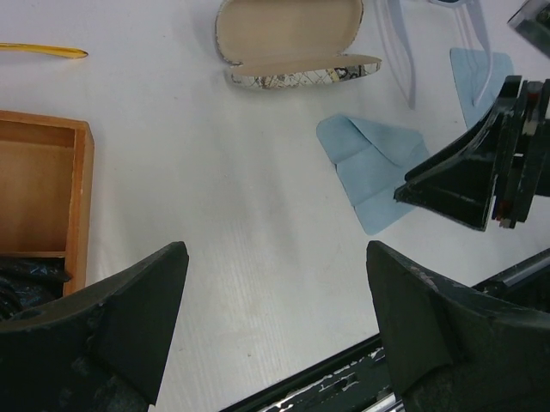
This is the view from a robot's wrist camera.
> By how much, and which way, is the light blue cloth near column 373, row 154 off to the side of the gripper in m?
right: 0.108
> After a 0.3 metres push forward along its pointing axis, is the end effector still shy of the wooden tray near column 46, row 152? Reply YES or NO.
NO
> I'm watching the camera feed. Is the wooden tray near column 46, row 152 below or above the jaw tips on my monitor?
above
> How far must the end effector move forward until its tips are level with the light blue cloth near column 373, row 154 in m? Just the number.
0.200
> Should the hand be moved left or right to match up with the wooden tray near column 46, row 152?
left
